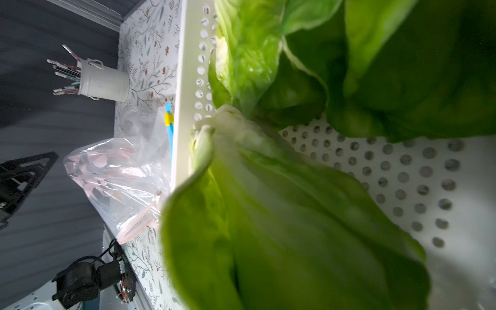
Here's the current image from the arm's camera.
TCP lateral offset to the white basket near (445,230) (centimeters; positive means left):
-13
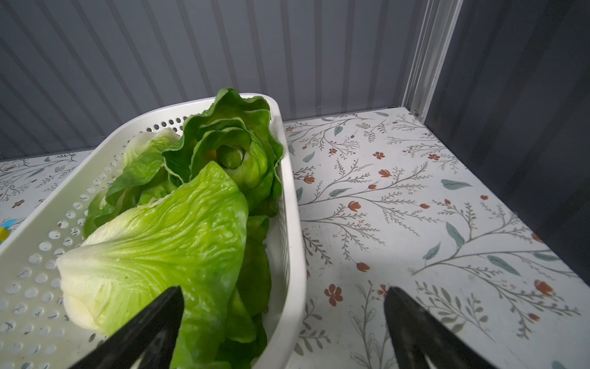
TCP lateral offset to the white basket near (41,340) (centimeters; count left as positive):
+20
